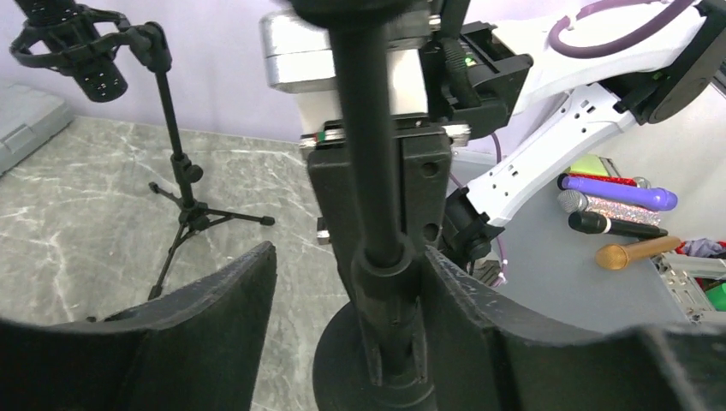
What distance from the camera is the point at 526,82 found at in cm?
27.6

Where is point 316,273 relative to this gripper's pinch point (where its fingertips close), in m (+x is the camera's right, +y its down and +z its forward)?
(-0.062, 0.080, 0.400)

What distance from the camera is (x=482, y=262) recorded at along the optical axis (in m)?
0.614

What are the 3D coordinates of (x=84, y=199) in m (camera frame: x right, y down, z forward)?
(-0.408, -0.012, 0.537)

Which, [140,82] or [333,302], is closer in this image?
[333,302]

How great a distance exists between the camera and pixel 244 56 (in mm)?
612

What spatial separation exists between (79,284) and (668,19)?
0.674 metres

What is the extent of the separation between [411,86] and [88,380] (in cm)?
15.0

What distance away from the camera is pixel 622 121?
0.383m

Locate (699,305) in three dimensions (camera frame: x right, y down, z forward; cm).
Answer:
(63.1, 18.2, 68.3)

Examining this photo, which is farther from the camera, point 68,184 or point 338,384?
point 68,184

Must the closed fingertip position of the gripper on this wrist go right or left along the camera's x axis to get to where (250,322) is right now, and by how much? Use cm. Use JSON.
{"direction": "left", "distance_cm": 2.9}

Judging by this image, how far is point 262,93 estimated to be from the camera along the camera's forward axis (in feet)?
2.193

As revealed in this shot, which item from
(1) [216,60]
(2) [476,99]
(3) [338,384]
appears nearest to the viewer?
(3) [338,384]

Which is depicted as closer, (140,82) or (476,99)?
(476,99)

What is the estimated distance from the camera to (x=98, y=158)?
0.586 m

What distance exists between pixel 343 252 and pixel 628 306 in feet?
2.221

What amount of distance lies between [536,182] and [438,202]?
324 millimetres

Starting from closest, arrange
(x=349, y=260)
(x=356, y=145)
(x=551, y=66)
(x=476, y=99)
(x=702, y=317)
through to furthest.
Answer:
(x=356, y=145) < (x=349, y=260) < (x=476, y=99) < (x=551, y=66) < (x=702, y=317)

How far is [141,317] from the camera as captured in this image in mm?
74

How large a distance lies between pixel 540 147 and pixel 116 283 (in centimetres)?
55.7

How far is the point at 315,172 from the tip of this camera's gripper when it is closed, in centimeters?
3.8

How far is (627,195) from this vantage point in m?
0.756

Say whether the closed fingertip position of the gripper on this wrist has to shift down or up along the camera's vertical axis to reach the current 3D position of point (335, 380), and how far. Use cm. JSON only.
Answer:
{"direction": "down", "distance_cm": 8.4}

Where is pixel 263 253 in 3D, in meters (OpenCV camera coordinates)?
(-0.035, 0.016, 0.130)

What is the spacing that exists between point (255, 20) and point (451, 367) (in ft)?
1.981

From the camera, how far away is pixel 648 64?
322 millimetres
